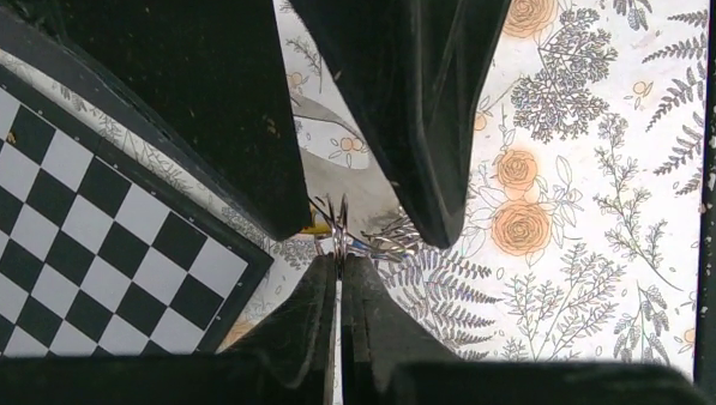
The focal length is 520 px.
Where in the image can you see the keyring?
(340, 225)

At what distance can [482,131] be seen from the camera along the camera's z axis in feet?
1.147

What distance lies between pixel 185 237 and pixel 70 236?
0.101 m

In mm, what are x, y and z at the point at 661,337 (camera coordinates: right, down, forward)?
(211, 94, 357)

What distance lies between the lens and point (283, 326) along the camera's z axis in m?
0.090

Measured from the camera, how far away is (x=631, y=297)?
35.5cm

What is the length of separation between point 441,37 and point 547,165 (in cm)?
28.5

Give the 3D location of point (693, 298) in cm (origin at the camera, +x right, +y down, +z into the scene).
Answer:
(22.7, 6.5, 34.7)

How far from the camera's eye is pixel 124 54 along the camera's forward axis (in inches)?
3.40

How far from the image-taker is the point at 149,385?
32 millimetres

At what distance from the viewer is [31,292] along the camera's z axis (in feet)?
1.401

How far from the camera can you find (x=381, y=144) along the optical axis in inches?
3.37

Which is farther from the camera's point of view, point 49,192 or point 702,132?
point 49,192

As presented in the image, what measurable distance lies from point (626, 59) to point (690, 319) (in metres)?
0.181

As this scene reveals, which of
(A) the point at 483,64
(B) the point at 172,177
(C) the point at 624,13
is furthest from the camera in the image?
(B) the point at 172,177

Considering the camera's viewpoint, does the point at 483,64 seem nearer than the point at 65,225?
Yes

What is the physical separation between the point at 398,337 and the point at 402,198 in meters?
0.027

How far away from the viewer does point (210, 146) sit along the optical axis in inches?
4.16
